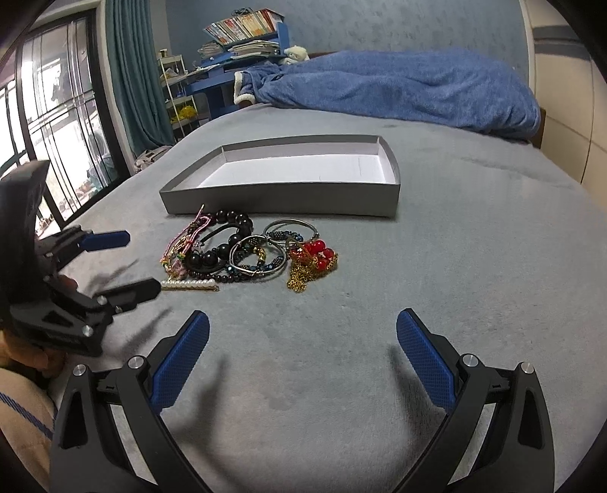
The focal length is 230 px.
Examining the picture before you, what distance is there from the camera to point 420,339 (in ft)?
0.268

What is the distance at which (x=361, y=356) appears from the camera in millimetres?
123

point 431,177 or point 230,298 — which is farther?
point 431,177

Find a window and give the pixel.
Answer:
[49,113]

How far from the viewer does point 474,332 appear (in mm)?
118

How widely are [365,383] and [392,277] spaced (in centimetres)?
8.4

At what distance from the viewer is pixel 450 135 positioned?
19.71 inches

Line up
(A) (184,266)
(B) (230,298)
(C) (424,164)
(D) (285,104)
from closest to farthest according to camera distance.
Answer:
(B) (230,298) → (A) (184,266) → (C) (424,164) → (D) (285,104)

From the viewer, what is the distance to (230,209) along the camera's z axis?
25.7 centimetres

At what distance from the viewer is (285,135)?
0.532 m

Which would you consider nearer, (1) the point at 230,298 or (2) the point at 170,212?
(1) the point at 230,298

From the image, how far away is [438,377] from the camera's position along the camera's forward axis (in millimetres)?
63

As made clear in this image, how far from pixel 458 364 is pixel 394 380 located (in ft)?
0.186

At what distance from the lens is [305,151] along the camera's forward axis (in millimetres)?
377

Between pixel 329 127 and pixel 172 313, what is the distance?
579mm

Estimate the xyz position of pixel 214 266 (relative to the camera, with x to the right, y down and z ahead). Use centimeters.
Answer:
(-7.5, 1.6, 19.3)

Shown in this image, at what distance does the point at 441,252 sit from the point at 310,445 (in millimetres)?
179

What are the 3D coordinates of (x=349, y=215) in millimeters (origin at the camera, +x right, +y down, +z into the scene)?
(50, -34, 234)
